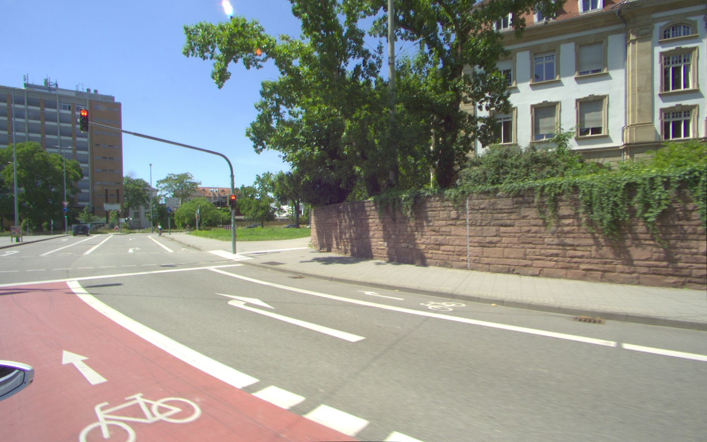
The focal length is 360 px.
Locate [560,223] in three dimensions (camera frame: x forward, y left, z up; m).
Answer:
(9.25, -5.28, 0.10)

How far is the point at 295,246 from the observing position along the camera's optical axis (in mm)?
23784

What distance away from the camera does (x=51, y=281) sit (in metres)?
10.1

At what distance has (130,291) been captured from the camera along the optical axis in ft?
28.2

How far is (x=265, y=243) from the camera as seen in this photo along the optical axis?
87.6 feet

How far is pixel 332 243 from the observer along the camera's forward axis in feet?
60.7

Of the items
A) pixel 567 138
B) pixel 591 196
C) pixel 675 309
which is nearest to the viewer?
pixel 675 309

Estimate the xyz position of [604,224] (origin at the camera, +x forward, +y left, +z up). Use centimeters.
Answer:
(850, -588, 7)

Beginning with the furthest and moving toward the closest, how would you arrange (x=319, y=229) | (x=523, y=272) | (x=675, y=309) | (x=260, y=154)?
(x=319, y=229), (x=260, y=154), (x=523, y=272), (x=675, y=309)

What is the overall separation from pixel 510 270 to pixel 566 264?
1420 mm

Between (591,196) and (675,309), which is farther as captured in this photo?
(591,196)

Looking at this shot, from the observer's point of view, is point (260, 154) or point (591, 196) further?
point (260, 154)

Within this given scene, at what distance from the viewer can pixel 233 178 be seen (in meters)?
19.9

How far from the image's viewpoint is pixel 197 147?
59.7ft

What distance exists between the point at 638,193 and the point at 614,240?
1.13m

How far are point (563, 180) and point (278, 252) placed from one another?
1427 cm

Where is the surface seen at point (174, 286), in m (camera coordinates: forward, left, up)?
(9.46, 4.70, -1.47)

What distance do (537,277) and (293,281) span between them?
22.1 ft

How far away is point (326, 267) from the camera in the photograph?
12876 mm

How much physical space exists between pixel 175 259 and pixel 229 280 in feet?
25.4

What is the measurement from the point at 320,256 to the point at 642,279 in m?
11.4

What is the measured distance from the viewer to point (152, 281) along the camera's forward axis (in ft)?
33.6

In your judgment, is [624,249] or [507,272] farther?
[507,272]
